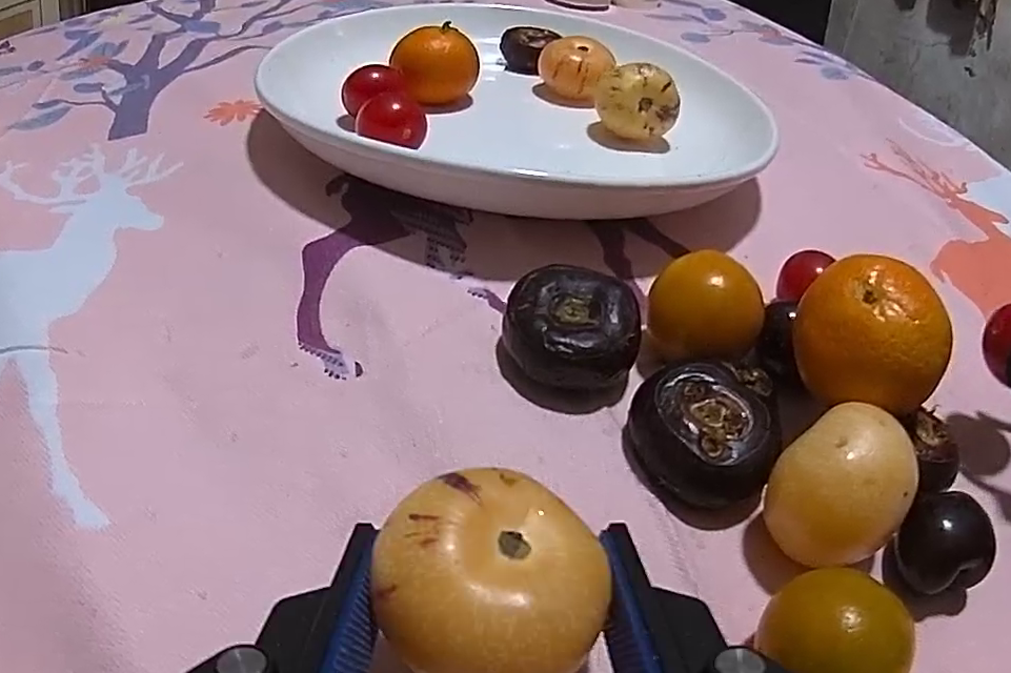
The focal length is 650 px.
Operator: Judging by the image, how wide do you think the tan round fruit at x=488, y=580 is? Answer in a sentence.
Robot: A gripper closing on the tan round fruit at x=488, y=580 needs an opening of about 4 cm.
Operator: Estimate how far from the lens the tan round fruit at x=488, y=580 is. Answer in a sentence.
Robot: The camera depth at the tan round fruit at x=488, y=580 is 10 cm.
